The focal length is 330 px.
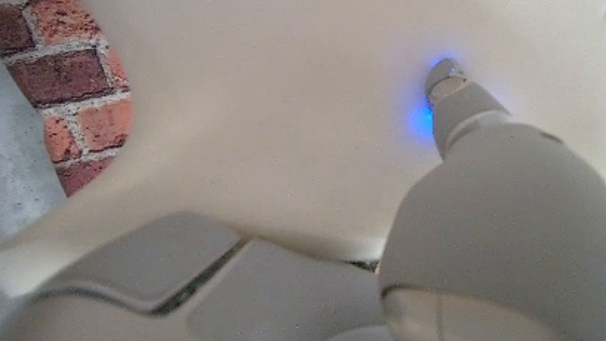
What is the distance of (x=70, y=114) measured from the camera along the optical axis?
56.2cm

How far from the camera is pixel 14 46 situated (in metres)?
0.55

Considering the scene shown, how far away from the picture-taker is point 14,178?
631 millimetres

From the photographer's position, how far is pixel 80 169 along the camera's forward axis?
0.58m

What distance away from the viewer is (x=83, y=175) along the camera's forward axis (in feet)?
1.92

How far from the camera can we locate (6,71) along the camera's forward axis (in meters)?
0.56
